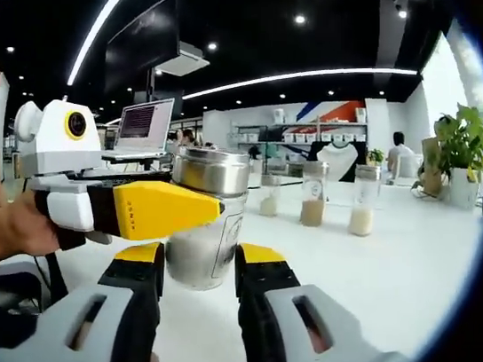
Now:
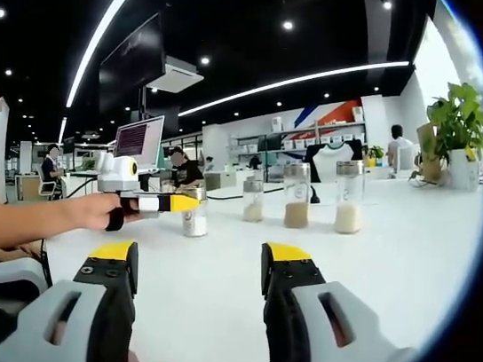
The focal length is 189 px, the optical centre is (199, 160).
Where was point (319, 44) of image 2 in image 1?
[329, 42]
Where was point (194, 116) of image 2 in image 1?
[196, 101]
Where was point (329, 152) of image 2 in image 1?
[334, 150]
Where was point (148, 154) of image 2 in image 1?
[155, 138]
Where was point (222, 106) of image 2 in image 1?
[225, 92]
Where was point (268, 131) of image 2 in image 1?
[270, 122]
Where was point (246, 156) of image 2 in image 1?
[245, 145]
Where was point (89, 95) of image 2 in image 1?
[93, 74]
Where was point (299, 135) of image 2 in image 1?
[300, 129]
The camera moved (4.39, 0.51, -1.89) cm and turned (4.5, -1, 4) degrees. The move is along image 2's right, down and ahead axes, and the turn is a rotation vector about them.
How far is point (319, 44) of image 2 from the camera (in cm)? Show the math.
Same point in image 1: (329, 42)
Lens distortion: too large to triangulate
Depth ≈ 240.2 cm
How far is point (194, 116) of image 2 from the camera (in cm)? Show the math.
Same point in image 1: (196, 101)
Lens distortion: small
Without the rotation = (196, 101) rotated by (-4.5, 1, -4) degrees = (196, 117)
Shift in x = 196 − 194 = 2 px, too small to triangulate
Depth ≈ 570.4 cm
